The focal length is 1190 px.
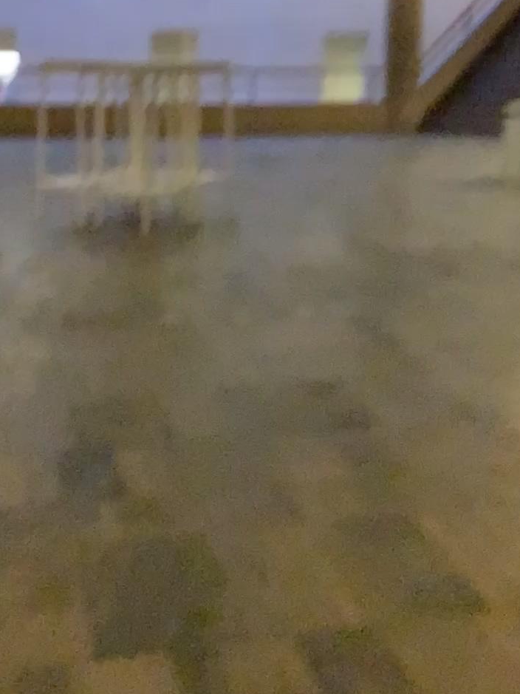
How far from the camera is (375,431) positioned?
4299 millimetres

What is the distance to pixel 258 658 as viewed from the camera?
273cm

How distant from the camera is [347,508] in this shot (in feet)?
11.8

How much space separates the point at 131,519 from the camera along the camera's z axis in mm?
3513

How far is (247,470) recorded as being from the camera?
12.9ft

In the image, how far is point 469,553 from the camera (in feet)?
10.8

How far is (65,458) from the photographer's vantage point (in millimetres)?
4005

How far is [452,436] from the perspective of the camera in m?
4.24
